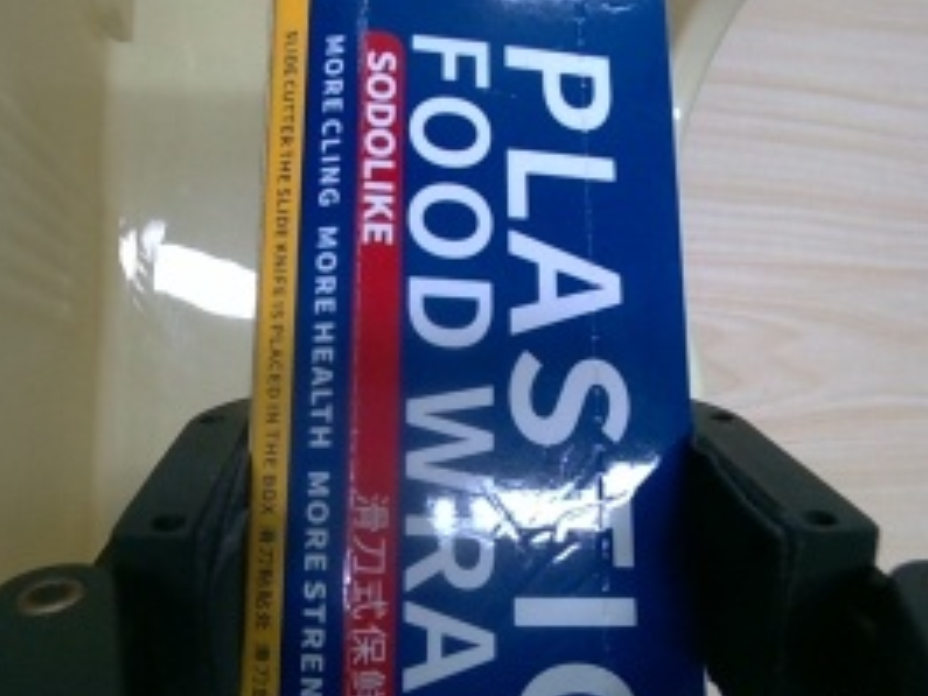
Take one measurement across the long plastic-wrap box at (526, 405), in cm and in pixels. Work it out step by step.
True size ≈ 5.3 cm
Endpoints: (253, 405), (688, 405)
Size in the image = 688 - 253 = 435 px
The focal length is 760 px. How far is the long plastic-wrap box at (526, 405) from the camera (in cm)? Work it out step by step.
Distance from the camera = focal length * true size / size in the image = 760 * 5.3 / 435 = 9.3 cm
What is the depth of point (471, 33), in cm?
10.5
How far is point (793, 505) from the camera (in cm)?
7.6
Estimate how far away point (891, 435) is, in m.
0.35
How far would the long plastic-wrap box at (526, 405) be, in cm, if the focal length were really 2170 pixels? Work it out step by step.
Distance from the camera = focal length * true size / size in the image = 2170 * 5.3 / 435 = 26.4 cm
